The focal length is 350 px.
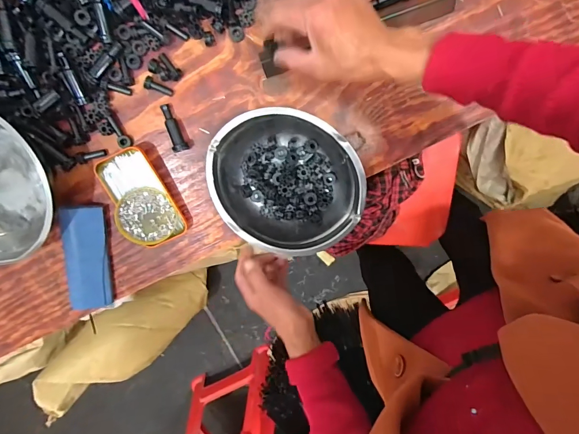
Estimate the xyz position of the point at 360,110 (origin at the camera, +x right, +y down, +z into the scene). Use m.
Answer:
(0.103, -0.153, 0.501)

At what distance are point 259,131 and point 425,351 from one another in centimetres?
36.8

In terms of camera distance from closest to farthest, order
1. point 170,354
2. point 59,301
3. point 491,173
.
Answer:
1. point 59,301
2. point 491,173
3. point 170,354

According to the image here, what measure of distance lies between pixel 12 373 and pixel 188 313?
57.3cm

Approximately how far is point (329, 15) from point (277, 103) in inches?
6.85

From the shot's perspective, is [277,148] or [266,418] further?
[266,418]

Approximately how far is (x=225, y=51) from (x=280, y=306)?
1.172ft

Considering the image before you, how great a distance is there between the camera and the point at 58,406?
111.5 centimetres

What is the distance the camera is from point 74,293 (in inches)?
21.22

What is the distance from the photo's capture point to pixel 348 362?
1334 millimetres

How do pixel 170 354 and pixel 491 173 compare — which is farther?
pixel 170 354

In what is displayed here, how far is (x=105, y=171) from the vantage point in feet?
1.62

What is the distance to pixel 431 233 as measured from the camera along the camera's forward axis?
80.8 centimetres

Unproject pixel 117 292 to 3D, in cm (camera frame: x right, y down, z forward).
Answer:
(-27.9, 12.3, 56.5)

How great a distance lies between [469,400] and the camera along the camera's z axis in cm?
26.4

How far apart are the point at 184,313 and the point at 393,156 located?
97.9 cm

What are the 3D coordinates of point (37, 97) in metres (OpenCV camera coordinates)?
(-0.342, -0.162, 0.472)

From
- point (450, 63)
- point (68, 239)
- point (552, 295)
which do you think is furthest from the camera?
point (68, 239)

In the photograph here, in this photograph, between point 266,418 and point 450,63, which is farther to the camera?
point 266,418

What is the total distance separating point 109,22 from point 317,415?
0.57 metres

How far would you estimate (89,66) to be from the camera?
18.49 inches

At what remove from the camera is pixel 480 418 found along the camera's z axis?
0.24 metres

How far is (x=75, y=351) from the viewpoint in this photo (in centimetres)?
102.2
